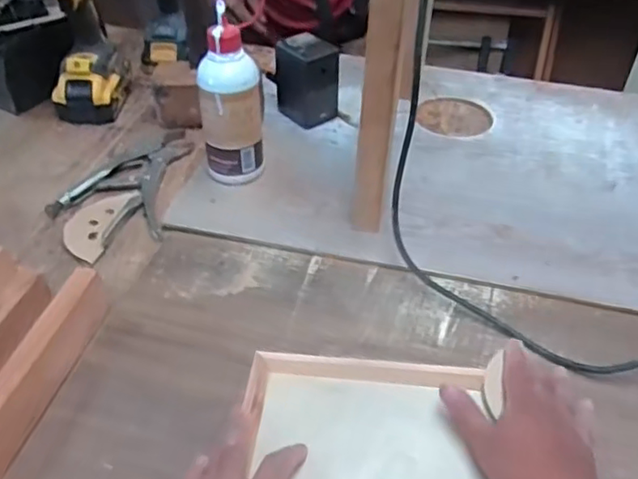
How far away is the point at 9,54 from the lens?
884mm

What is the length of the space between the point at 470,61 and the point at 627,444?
1.686m

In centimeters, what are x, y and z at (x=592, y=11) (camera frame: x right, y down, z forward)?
(78.1, -65.1, 185.1)

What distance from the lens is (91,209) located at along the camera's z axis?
2.554ft

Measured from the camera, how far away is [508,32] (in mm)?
1997

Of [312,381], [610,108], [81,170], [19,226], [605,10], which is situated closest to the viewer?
[312,381]

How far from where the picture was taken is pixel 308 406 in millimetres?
558

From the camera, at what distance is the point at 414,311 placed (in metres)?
0.655

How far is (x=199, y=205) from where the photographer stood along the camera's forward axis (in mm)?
787

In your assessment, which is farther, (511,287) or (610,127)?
(610,127)

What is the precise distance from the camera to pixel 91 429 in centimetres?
55.5

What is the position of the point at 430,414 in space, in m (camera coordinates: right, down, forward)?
(0.094, 0.148, 0.546)

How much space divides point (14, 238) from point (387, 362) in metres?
0.456

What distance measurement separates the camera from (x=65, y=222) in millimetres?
767

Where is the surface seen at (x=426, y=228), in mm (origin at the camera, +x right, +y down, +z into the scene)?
(119, -12, 720)

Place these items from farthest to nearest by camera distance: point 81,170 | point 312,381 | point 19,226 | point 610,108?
point 610,108, point 81,170, point 19,226, point 312,381

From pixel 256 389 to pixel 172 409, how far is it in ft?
0.255

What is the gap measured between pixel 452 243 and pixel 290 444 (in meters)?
0.295

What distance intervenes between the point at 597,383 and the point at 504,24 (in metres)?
1.648

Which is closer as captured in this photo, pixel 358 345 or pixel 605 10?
pixel 358 345

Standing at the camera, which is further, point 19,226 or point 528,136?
point 528,136

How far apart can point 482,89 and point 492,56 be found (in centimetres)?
113.3

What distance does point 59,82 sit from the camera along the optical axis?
0.895m
